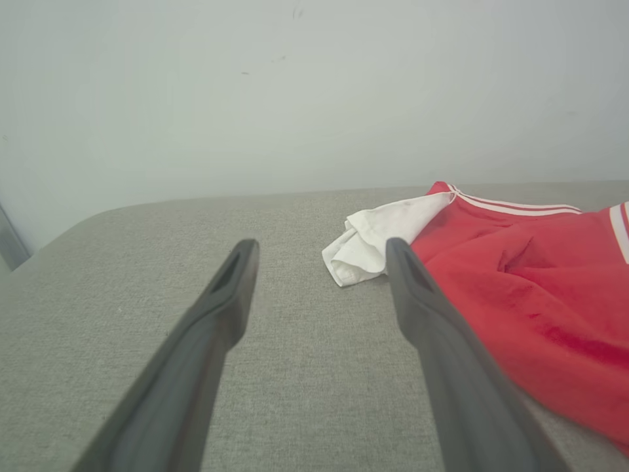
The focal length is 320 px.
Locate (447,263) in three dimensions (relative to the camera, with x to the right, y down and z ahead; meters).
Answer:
(0.108, 0.022, 0.253)

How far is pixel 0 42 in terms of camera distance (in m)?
0.57

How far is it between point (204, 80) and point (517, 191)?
0.57m

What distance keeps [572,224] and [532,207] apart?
0.221 feet

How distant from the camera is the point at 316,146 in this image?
0.65 m

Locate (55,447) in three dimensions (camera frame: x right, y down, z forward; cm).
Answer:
(-16.1, 13.2, 20.2)

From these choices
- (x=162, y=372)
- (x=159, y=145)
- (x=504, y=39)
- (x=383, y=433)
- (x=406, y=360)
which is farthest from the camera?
(x=159, y=145)

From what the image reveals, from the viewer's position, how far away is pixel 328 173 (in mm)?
685

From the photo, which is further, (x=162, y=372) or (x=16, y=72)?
(x=16, y=72)

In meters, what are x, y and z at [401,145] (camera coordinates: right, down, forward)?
(0.180, -0.188, 0.649)

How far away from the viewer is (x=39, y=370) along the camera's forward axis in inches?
9.90

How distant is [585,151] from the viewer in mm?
644

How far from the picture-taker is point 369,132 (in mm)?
636

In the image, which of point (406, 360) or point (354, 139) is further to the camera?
point (354, 139)

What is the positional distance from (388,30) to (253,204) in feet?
1.28

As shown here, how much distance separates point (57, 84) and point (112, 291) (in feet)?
1.74

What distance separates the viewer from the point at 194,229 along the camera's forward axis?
41.1 centimetres

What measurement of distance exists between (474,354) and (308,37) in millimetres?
619

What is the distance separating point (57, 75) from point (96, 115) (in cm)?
9.3

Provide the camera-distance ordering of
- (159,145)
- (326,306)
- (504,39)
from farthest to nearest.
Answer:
(159,145), (504,39), (326,306)

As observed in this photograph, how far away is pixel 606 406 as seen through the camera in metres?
0.17

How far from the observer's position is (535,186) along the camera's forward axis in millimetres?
464

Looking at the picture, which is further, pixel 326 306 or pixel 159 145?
pixel 159 145
